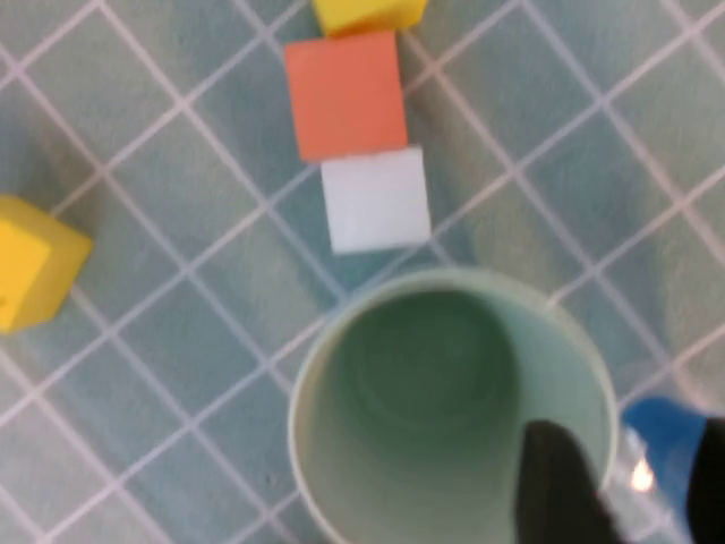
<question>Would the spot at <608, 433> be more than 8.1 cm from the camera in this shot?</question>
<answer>Yes</answer>
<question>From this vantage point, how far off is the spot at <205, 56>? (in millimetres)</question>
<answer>256 mm</answer>
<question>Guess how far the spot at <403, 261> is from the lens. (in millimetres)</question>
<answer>263 mm</answer>
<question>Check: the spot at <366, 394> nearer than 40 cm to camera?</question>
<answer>Yes</answer>
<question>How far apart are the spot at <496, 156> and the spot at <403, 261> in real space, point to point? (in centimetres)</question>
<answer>5.9 cm</answer>
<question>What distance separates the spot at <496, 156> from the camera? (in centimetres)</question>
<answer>27.8 cm</answer>
